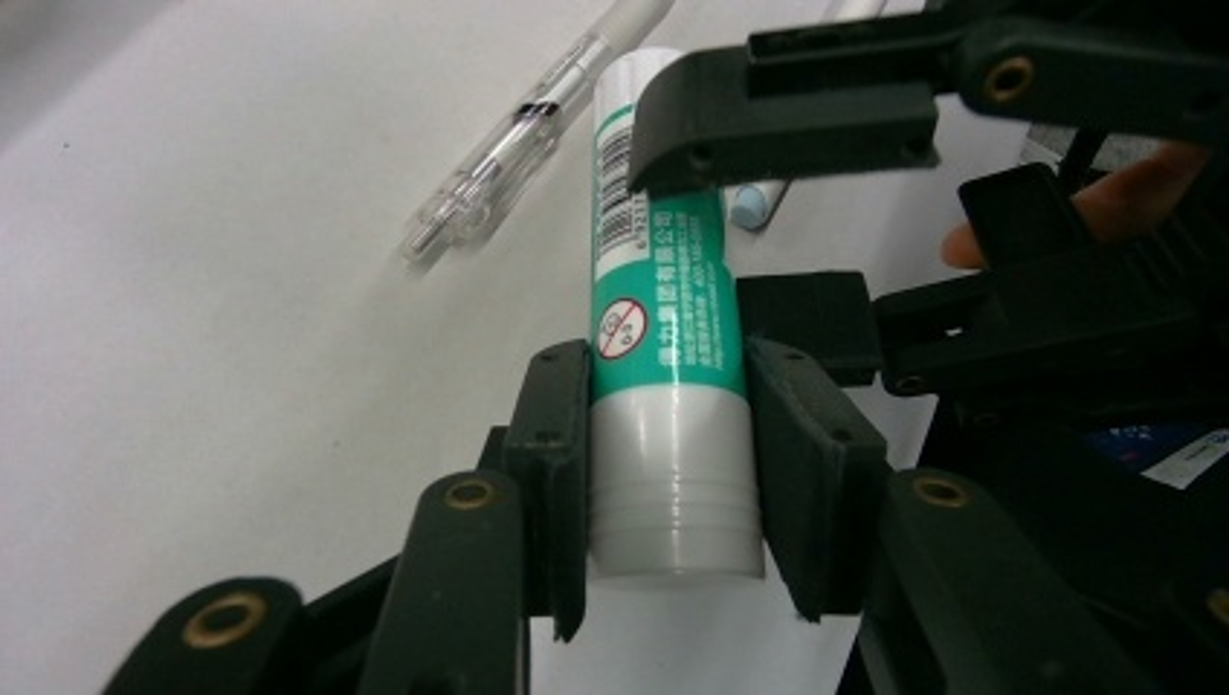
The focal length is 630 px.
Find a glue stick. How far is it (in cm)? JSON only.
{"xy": [671, 493], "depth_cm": 7.5}
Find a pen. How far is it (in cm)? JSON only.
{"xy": [462, 212], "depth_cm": 18.7}
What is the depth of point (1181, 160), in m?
0.13
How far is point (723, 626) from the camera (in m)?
0.16
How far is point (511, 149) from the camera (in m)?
0.19
